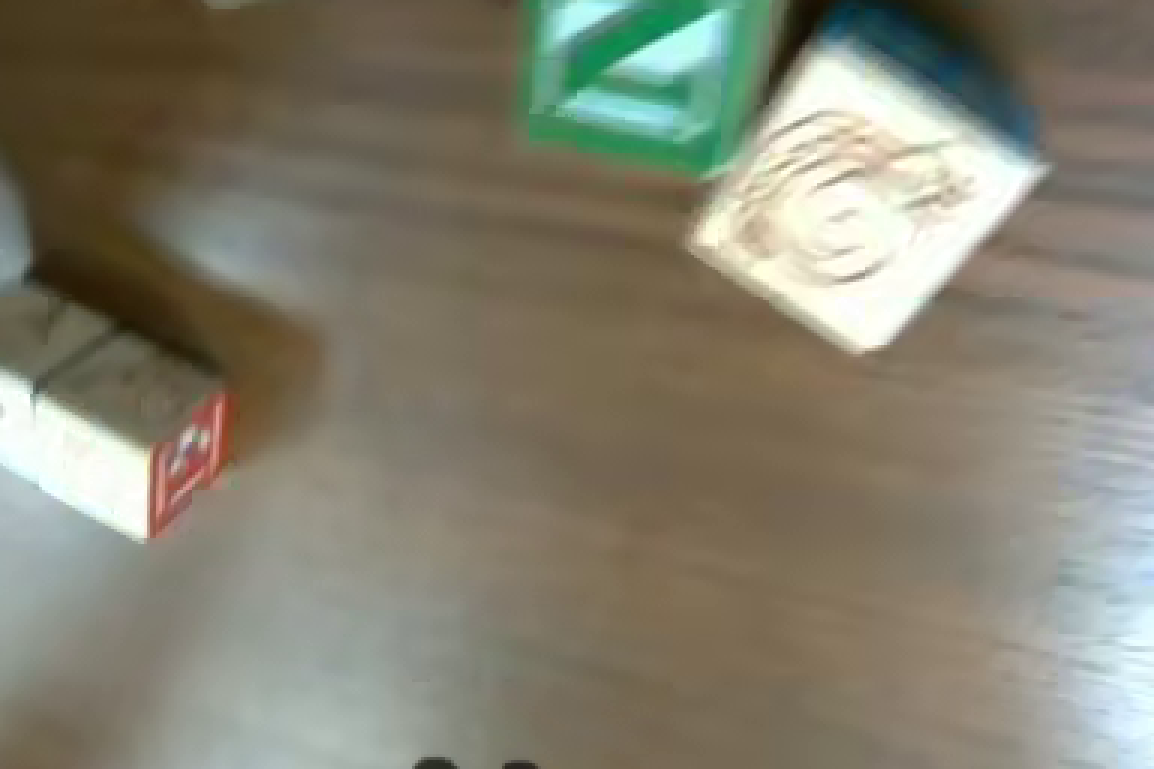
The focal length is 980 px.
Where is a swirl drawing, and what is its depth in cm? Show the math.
Pixel: (860, 184)
Edges: (760, 262), (902, 141)
Size in pixels = √((902 − 760)² + (262 − 141)²) = 187 px
Actual size ≈ 2.4 cm
Distance from the camera = focal length × actual size ÷ size in pixels = 980 × 2.4 ÷ 187 = 12.6 cm
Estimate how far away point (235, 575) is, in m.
0.266
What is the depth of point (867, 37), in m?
0.129
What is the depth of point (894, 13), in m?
0.137
